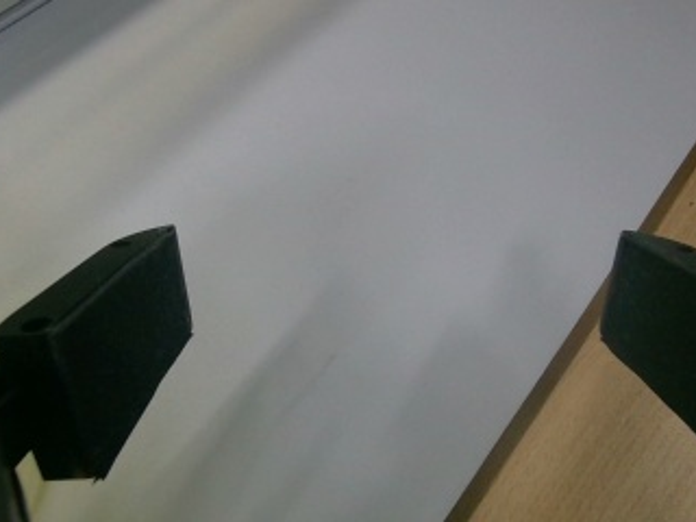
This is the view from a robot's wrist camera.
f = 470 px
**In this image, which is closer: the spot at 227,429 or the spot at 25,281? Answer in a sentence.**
Checking the spot at 227,429 against the spot at 25,281, the one with less depth is the spot at 227,429.

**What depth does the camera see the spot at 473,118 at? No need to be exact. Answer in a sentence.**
The spot at 473,118 has a depth from the camera of 16 cm.

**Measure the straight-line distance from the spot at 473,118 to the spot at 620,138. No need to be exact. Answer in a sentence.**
Taking depth into account, the spot at 473,118 and the spot at 620,138 are 5 cm apart.

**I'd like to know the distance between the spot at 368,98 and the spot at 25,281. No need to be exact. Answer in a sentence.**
The straight-line distance between the spot at 368,98 and the spot at 25,281 is 13 cm.

